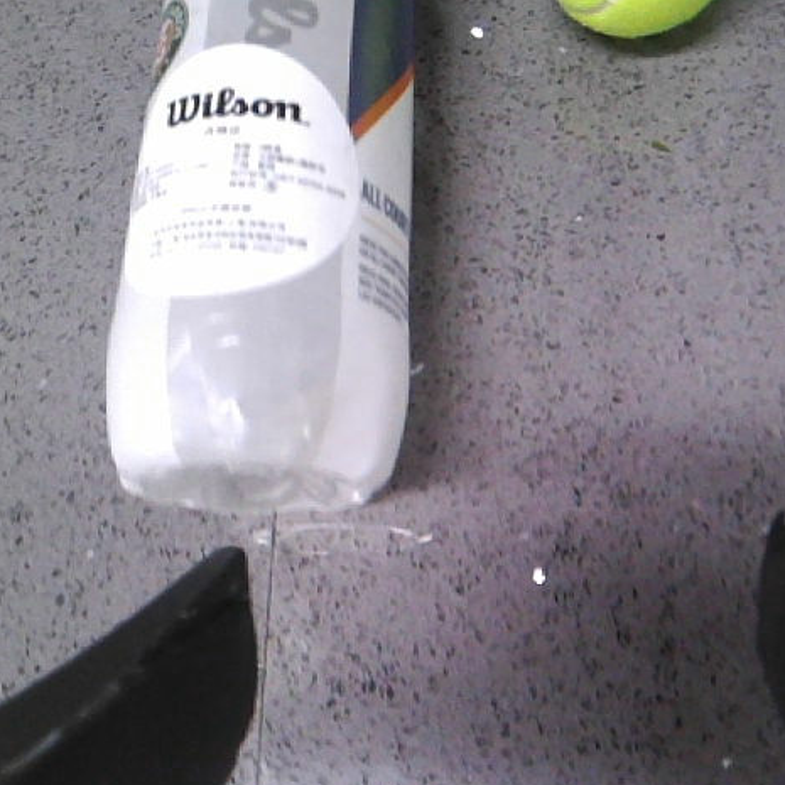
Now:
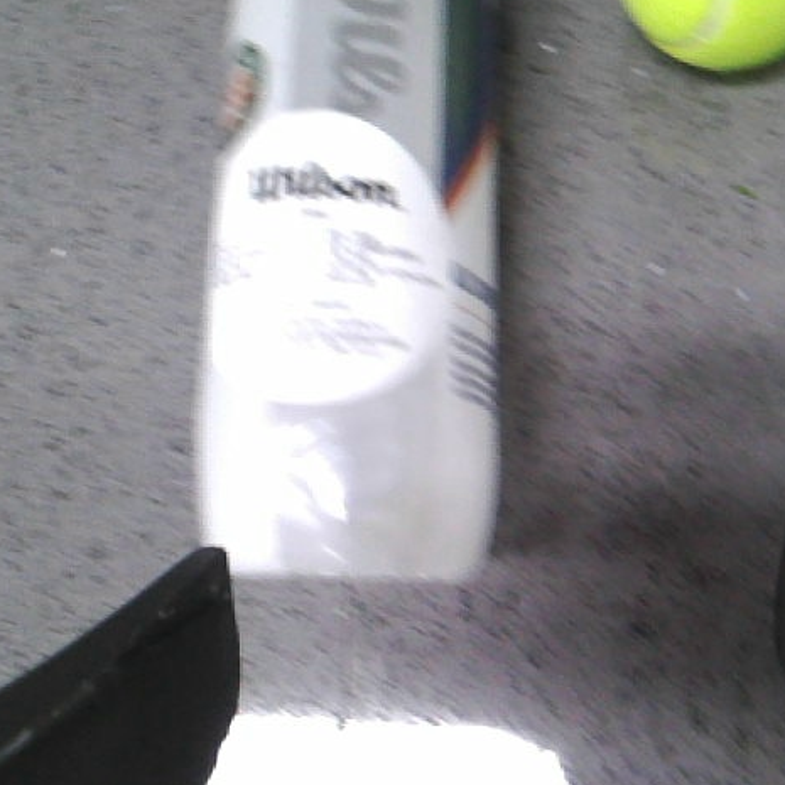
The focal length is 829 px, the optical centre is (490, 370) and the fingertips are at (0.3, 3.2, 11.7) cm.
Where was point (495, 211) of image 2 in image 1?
[411, 150]
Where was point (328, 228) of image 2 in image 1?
[237, 143]
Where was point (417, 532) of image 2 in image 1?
[317, 422]
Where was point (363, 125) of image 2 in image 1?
[275, 55]
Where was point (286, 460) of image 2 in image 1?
[185, 353]
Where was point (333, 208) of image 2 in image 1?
[243, 125]
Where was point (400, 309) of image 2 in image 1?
[301, 212]
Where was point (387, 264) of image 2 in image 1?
[290, 171]
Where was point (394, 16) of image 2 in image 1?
out of view
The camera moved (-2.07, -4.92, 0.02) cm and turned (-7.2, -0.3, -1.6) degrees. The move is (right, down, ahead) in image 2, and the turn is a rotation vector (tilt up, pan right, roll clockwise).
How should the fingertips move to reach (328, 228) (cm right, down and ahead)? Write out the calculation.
Match in image 1: (237, 143)
Lens distortion: small
With the camera's turn undone = (237, 143) rotated by (7.2, 0.3, 1.6) degrees = (239, 19)
Shift in y = 19 − 228 = -209 px
Pixels from centre = 19 − 370 = -351 px
Depth = (focal length × move down − pixels from centre × move ahead) ÷ shift = (829 × (-4.92) − (-351) × 0.02) ÷ (-209) = (-4078.68 − (-7.02)) ÷ (-209) = -4071.66 ÷ (-209) = 19.5 cm
Right of the camera = (x − centre x) × depth ÷ focal length = (328 − 490) × 19.5 ÷ 829 = -3.8 cm
Down from the camera = (y − centre y) × depth ÷ focal length = (228 − 370) × 19.5 ÷ 829 = -3.3 cm
From the fingertips = (right, down, depth) − fingertips = (-3.8, -3.3, 19.5) − (0.3, 3.2, 11.7) = (-4.1, -6.5, 7.8) cm
Would closing now pinch that exact spot? no
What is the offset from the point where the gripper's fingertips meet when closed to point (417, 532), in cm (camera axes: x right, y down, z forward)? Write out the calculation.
Match in image 1: (317, 422)
Lens distortion: small
With the camera's turn undone = (317, 422) rotated by (7.2, 0.3, 1.6) degrees = (322, 313)
Shift in y = 313 − 532 = -219 px
Pixels from centre = 313 − 370 = -57 px
Depth = (focal length × move down − pixels from centre × move ahead) ÷ shift = (829 × (-4.92) − (-57) × 0.02) ÷ (-219) = (-4078.68 − (-1.14)) ÷ (-219) = -4077.54 ÷ (-219) = 18.6 cm
Right of the camera = (x − centre x) × depth ÷ focal length = (417 − 490) × 18.6 ÷ 829 = -1.6 cm
Down from the camera = (y − centre y) × depth ÷ focal length = (532 − 370) × 18.6 ÷ 829 = 3.6 cm
From the fingertips = (right, down, depth) − fingertips = (-1.6, 3.6, 18.6) − (0.3, 3.2, 11.7) = (-1.9, 0.4, 6.9) cm
Would closing now pinch that exact spot? no
